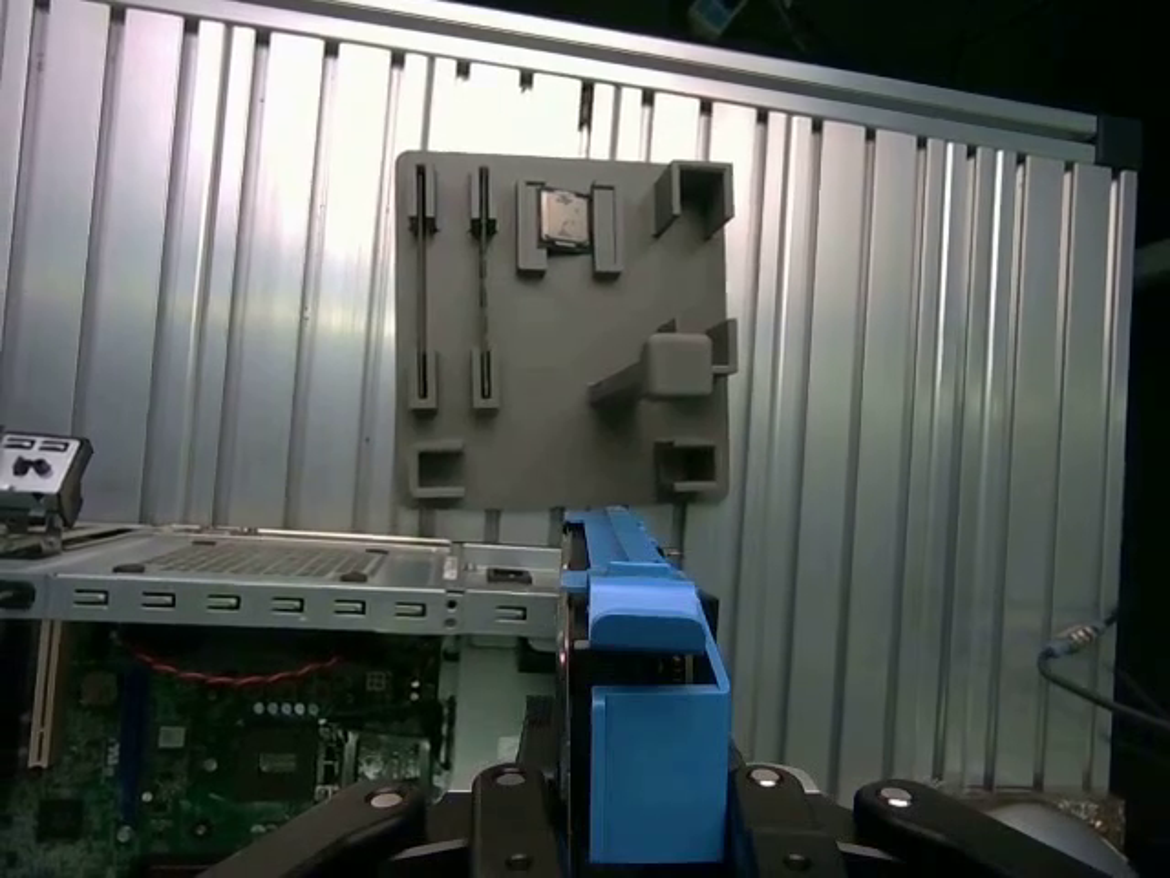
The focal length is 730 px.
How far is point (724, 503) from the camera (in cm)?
47.4
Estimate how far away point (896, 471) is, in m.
0.497
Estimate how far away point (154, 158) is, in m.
0.421
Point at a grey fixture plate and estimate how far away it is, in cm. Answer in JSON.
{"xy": [549, 328], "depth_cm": 44.7}
